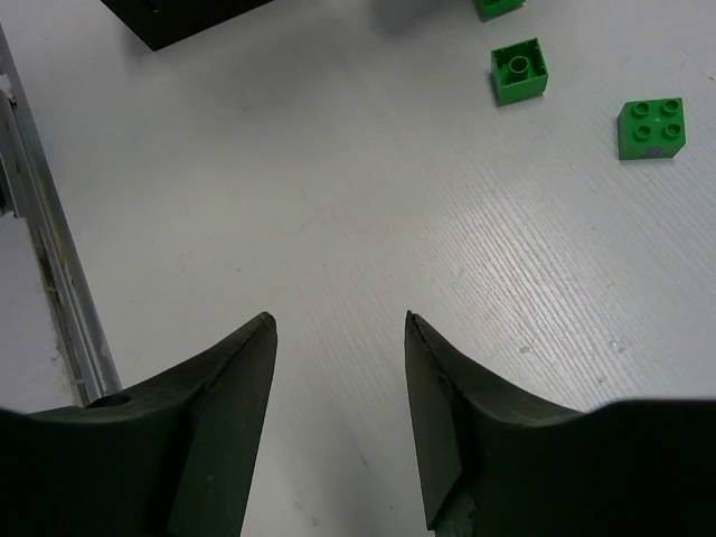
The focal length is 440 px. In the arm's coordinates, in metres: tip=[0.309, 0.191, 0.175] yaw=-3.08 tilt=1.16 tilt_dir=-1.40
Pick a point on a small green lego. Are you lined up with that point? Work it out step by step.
Small green lego: pixel (650, 125)
Where the gripper would land if lowered straight down: (406, 357)
Error right in the picture ~ 0.159 m
Error up in the picture ~ 0.136 m
Picture right, in the arm's axes = (cos(yaw), sin(yaw)) = (cos(-3.08), sin(-3.08)) = (-0.998, -0.062)
Picture up, in the arm's axes = (-sin(yaw), cos(yaw)) = (0.062, -0.998)
Move = error right * picture right + error up * picture up = 0.159 * (-0.998, -0.062) + 0.136 * (0.062, -0.998) = (-0.150, -0.146) m
Goal = tip + move = (0.309, 0.191) + (-0.150, -0.146) = (0.159, 0.045) m
Distance to move = sqrt((-0.150)**2 + (-0.146)**2) = 0.209 m
Lined up (within 0.02 m)? 0.209 >= 0.02, so no
